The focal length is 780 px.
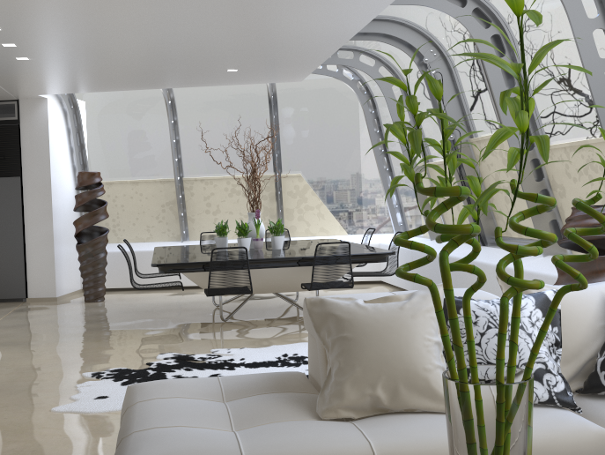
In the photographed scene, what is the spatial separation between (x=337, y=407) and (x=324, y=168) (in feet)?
29.8

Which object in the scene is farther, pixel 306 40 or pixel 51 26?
pixel 306 40

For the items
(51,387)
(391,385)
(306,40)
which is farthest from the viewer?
(306,40)

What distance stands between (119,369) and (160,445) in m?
3.70

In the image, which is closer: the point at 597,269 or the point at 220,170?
the point at 597,269

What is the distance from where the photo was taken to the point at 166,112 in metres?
11.9

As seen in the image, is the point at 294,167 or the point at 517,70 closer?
the point at 517,70

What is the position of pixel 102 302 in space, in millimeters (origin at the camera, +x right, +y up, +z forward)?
(-2768, -1042, 10782)

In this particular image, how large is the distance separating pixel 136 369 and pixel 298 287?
2559 millimetres

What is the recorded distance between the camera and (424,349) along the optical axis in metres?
3.15

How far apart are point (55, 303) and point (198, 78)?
3783 millimetres

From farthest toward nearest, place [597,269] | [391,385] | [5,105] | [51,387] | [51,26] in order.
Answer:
[5,105] → [51,26] → [51,387] → [597,269] → [391,385]

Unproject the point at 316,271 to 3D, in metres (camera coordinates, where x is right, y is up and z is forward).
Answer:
(0.14, -0.42, 7.57)

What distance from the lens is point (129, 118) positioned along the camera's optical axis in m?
12.0

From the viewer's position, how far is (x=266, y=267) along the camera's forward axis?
309 inches

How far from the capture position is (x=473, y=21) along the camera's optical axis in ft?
23.1

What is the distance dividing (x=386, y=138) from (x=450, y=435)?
682 millimetres

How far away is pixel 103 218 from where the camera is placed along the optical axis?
425 inches

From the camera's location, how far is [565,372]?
3.35 meters

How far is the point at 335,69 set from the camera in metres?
11.2

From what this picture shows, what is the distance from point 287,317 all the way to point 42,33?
403 centimetres

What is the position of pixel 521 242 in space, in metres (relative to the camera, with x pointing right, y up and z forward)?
(2.23, -0.16, 7.99)

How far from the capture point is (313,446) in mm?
2773
